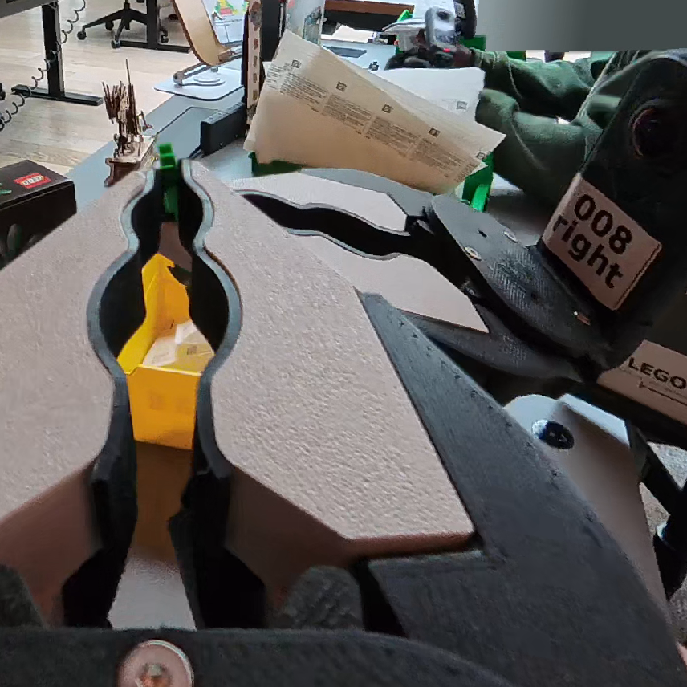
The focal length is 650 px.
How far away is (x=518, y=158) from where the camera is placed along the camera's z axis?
957 mm

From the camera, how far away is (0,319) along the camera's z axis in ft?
0.272

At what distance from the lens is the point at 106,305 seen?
0.091m

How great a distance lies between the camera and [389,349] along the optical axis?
9.2cm

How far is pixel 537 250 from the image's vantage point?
0.873ft

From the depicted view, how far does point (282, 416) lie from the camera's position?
0.263 feet
